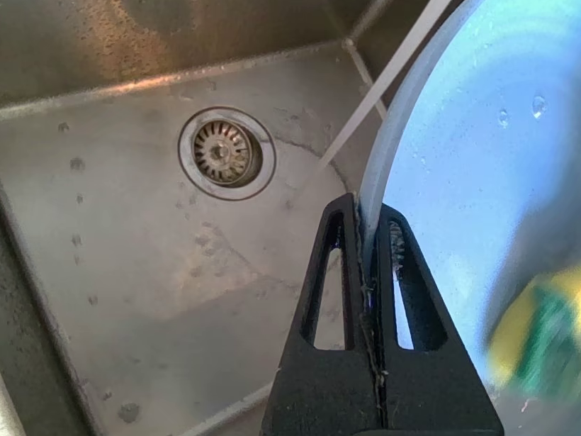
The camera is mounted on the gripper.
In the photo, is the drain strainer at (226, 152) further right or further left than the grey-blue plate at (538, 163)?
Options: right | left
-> left
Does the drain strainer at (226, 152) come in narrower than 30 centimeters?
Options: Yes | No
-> Yes
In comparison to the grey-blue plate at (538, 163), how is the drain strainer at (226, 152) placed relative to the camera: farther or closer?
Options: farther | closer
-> farther
